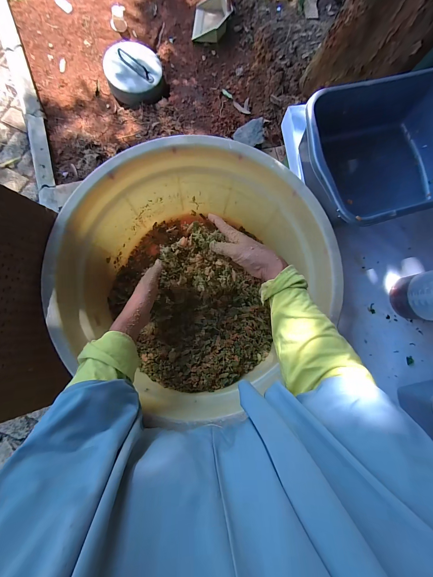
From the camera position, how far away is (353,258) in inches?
21.15

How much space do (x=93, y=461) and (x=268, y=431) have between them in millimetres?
186

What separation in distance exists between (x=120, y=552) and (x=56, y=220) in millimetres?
467

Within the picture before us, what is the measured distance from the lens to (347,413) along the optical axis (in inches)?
10.59

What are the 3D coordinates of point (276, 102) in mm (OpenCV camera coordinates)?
(330, -1034, 1367)

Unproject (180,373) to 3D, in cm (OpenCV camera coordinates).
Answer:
(-7.5, 17.5, 50.8)

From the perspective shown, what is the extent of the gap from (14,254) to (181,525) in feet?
1.40

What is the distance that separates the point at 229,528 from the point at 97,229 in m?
0.51

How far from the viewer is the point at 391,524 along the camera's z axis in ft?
0.56

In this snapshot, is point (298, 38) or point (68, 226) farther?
point (298, 38)

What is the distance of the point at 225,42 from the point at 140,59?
531 mm

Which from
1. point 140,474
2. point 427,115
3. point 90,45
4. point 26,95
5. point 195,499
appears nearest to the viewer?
point 195,499

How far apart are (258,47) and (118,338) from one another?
1840mm

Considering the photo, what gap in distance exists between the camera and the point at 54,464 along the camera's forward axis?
251 millimetres

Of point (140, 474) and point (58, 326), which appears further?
point (58, 326)

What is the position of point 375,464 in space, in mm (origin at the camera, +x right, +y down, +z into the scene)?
(137, 151, 212)

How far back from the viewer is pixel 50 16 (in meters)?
1.40

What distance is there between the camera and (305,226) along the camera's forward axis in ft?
1.70

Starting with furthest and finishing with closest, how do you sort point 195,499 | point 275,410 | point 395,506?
point 275,410, point 195,499, point 395,506

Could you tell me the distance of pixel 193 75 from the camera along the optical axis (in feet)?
4.90

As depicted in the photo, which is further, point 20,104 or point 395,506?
point 20,104

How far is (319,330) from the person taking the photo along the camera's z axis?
1.124ft

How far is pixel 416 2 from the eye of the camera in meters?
0.82
